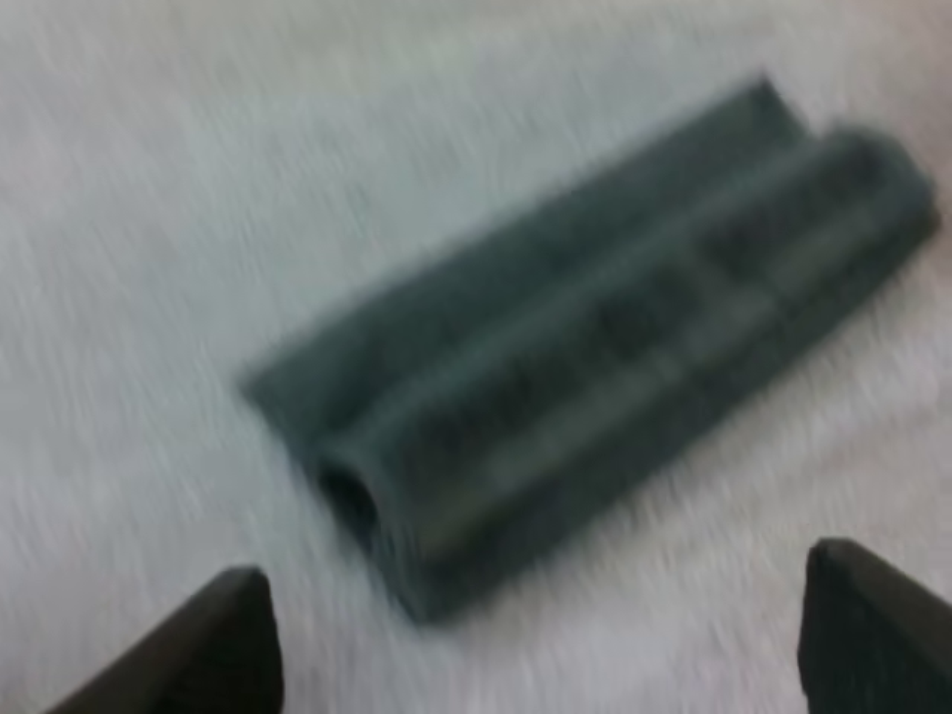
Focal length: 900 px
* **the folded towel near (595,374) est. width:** 0.117 m
